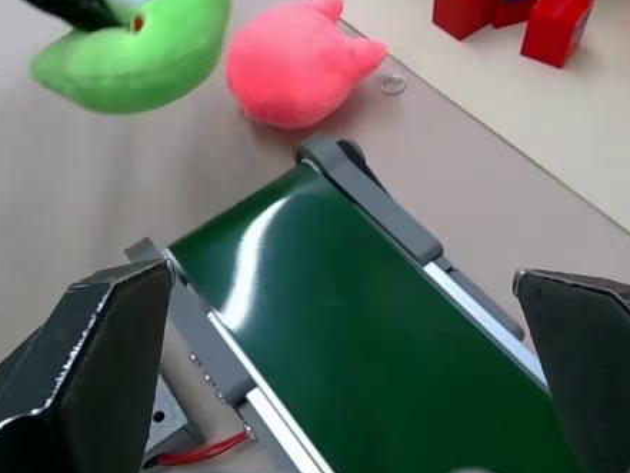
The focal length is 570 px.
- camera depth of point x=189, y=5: 24.3cm
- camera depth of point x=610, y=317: 7.5cm
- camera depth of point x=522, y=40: 40.3cm
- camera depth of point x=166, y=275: 10.0cm
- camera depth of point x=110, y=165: 37.0cm
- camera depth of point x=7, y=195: 36.3cm
